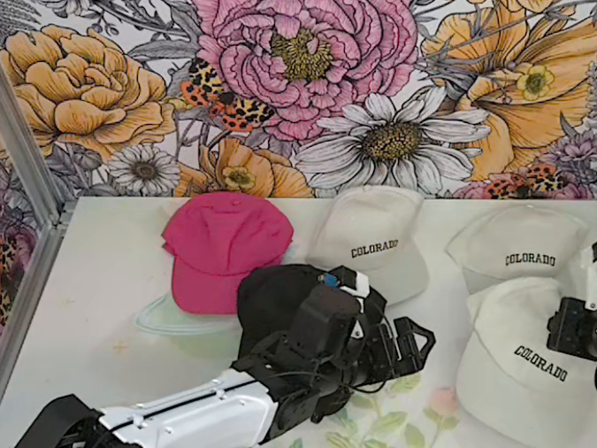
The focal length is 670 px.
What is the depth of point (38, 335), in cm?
107.5
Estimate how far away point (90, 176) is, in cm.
123.6
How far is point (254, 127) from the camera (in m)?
1.148
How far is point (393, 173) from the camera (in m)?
1.235
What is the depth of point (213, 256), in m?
1.094
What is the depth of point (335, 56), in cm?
104.3
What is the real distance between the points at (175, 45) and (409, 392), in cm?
63.5
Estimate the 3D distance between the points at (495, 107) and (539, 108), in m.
0.073
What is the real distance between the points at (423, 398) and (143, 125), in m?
0.650
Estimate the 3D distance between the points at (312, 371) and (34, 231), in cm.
78.2
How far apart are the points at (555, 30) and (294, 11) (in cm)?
39.4
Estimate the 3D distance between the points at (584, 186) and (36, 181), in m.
1.005
